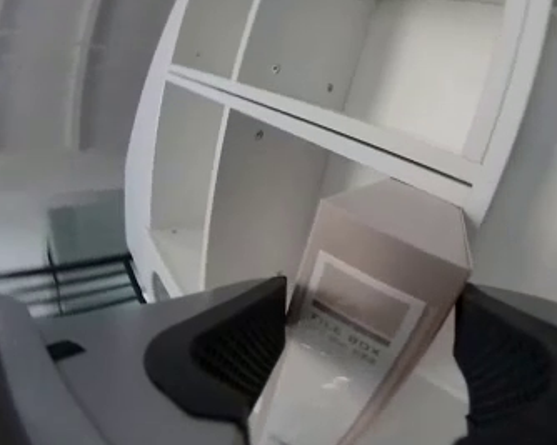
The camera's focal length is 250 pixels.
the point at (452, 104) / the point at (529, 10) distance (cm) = 26.8
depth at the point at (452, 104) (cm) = 29.8
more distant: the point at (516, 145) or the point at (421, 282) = point at (516, 145)
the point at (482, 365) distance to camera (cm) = 5.8
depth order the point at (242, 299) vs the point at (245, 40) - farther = point at (245, 40)
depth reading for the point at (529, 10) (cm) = 6.6
